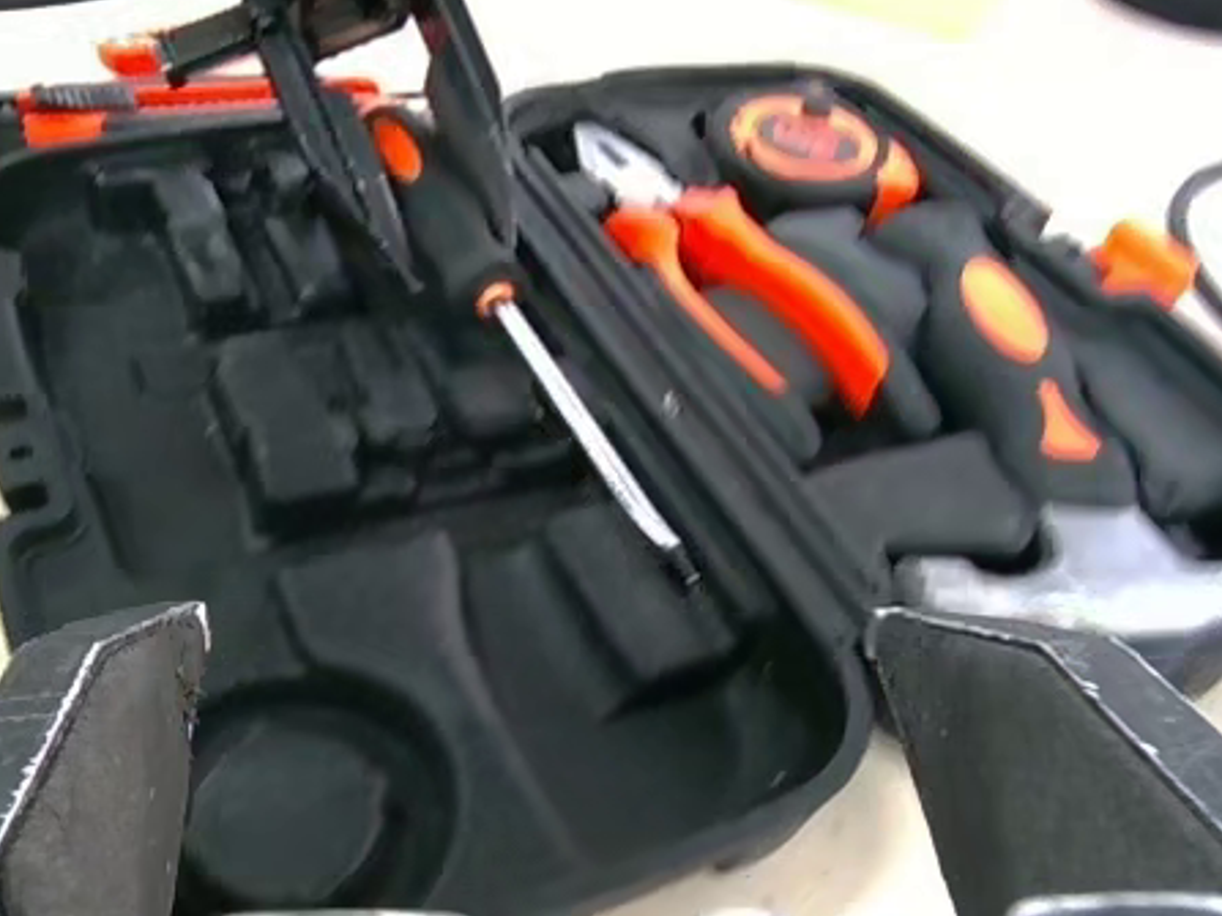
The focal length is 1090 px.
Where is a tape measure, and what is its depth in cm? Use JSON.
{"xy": [796, 149], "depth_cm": 32.6}
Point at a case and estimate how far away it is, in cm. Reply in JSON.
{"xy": [468, 709], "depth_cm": 19.2}
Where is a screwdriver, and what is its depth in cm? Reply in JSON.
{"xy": [468, 263], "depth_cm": 26.6}
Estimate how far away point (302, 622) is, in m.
0.205
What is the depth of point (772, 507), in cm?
22.6
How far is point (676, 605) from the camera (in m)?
0.219
